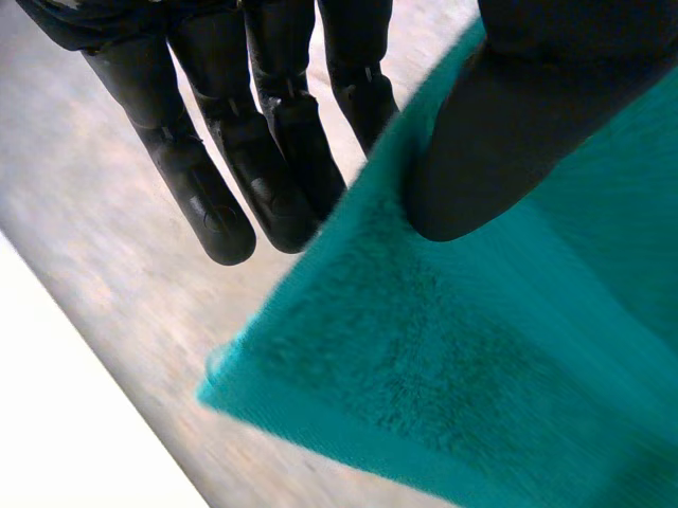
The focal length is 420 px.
[request] the depth at pixel (71,103) in cm? Answer in JSON.
[reply] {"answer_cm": 83.3}
[request] Estimate the camera's range to pixel (90,293). Measure in cm. Answer in JSON.
[reply] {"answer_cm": 67.6}
[request] Work out how far pixel (235,291) is from the camera's viewpoint. Measure in cm. Answer in JSON.
[reply] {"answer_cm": 60.0}
[request] For pixel (350,177) and pixel (118,174), which is farther from the camera? Answer in JSON.
[reply] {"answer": "pixel (118,174)"}
[request] Compute the depth of pixel (118,316) in camera coordinates. Measure in cm. Answer in JSON.
[reply] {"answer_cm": 64.7}
[request] What's the camera's distance to pixel (193,396) in cm? Answer in JSON.
[reply] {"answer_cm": 57.2}
[request] What is the direct line distance between pixel (350,177) and pixel (235,291) in cm? Answer in JSON.
[reply] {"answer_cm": 23.3}
[request] Tell me how far it is between pixel (118,316) and pixel (90,293). Measure in cm. Answer in JSON.
[reply] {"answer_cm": 7.6}
